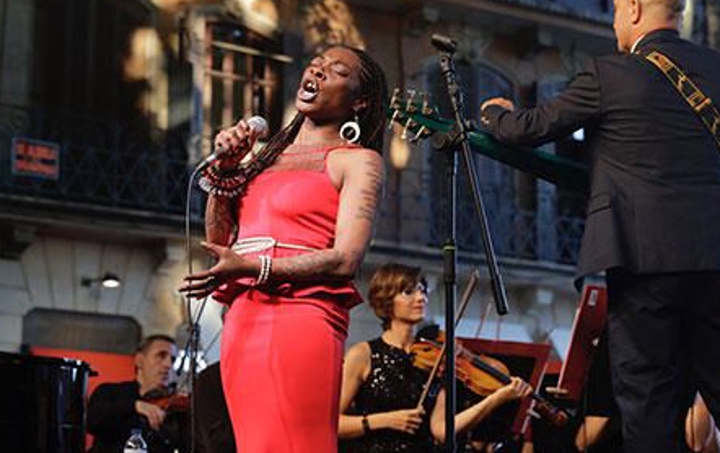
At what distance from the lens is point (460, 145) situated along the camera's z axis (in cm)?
551

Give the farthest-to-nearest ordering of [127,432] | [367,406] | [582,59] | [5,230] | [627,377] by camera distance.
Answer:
1. [582,59]
2. [5,230]
3. [127,432]
4. [367,406]
5. [627,377]

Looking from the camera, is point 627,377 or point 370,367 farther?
point 370,367

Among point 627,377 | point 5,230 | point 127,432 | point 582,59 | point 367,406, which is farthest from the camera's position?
point 582,59

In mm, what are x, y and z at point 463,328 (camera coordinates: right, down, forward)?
(1306, 1286, 21063)

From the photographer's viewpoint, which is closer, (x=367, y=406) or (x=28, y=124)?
(x=367, y=406)

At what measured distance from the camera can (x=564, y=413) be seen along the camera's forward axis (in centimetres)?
849

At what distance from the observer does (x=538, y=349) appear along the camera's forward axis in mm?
8334

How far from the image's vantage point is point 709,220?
200 inches

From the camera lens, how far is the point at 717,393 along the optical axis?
5.07 metres

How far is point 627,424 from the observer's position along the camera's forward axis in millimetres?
5060

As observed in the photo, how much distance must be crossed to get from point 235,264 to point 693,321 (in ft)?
5.29

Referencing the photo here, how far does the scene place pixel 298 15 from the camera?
20.8 m

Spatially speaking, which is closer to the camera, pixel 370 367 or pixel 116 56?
pixel 370 367

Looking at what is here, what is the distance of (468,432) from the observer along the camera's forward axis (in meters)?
8.13

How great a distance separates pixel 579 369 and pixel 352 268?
147 inches

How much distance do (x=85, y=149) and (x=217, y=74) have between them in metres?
2.34

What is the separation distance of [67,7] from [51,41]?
480mm

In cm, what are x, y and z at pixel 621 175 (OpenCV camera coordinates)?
(81, -16, 518)

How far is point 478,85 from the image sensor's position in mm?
22178

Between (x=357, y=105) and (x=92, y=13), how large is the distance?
15.1m

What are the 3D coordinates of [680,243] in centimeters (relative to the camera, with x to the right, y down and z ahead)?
(96, 5, 503)

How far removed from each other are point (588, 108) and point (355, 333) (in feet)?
49.9
